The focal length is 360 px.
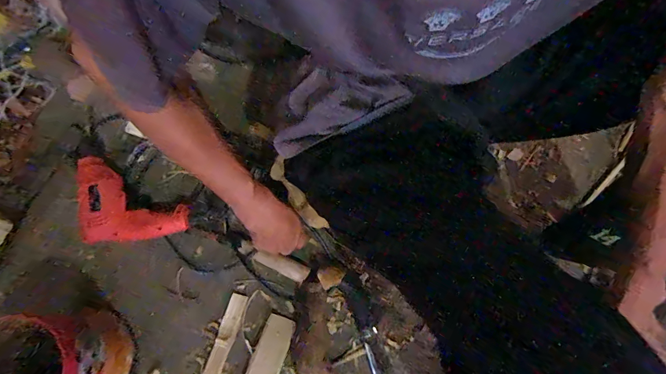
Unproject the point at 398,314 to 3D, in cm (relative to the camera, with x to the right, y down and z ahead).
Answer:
(10.9, 20.9, 59.1)

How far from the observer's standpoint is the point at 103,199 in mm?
611

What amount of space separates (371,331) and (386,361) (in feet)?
0.178

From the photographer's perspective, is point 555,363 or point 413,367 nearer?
point 555,363

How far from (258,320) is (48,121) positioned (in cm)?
59.1

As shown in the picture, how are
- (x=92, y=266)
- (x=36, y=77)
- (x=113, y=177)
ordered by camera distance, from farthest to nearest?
(x=36, y=77)
(x=113, y=177)
(x=92, y=266)

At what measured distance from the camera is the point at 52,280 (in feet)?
1.816

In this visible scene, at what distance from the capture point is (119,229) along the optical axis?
0.592 metres

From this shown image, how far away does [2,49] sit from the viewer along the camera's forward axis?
71.4 centimetres

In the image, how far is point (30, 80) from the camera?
2.317 ft

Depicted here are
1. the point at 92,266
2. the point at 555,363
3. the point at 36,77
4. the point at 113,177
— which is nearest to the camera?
the point at 555,363

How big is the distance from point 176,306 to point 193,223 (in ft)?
0.453

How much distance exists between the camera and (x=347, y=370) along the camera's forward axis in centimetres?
57.2

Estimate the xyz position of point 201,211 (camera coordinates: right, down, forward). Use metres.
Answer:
(-0.227, 0.041, 0.626)

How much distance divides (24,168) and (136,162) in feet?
0.697

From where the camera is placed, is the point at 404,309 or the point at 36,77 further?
the point at 36,77

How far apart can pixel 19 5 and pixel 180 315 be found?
681mm

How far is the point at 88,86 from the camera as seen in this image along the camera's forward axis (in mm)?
687

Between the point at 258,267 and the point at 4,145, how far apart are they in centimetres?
53.1

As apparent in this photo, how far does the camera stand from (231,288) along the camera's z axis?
24.13 inches

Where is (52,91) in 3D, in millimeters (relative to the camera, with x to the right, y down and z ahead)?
(-562, -193, 736)

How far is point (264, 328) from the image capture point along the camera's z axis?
1.939 ft

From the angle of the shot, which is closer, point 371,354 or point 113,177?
point 371,354
